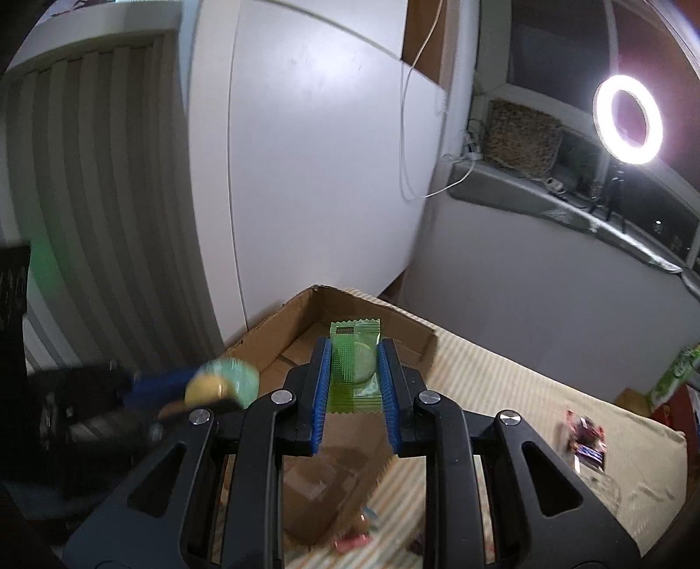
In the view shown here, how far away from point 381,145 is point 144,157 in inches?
13.16

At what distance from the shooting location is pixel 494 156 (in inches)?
41.70

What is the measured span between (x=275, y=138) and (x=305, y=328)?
22.6cm

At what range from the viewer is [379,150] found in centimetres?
38.9

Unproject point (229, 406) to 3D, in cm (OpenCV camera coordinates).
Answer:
(-5.3, 5.6, 9.9)

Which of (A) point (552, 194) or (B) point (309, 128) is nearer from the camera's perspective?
(B) point (309, 128)

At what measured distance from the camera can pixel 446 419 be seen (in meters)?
0.065

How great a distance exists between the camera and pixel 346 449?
0.693 ft

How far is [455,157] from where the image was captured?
2.229 feet

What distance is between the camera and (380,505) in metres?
0.168

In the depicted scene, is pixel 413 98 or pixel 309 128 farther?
pixel 413 98

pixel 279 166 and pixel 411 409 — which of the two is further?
pixel 279 166

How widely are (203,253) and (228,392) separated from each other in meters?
0.133

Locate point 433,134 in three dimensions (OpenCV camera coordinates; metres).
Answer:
(0.199, -0.344, 0.564)

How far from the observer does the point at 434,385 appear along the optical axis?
288mm

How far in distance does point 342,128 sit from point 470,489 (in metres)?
0.341

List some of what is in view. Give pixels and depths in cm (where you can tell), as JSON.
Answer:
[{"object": "green wrapped snack", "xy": [355, 366], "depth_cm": 10.5}, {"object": "box", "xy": [385, 320]}, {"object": "ring light", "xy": [628, 118]}, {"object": "striped beige cloth", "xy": [503, 381], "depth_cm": 29.1}]

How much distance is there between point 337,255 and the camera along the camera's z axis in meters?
0.412
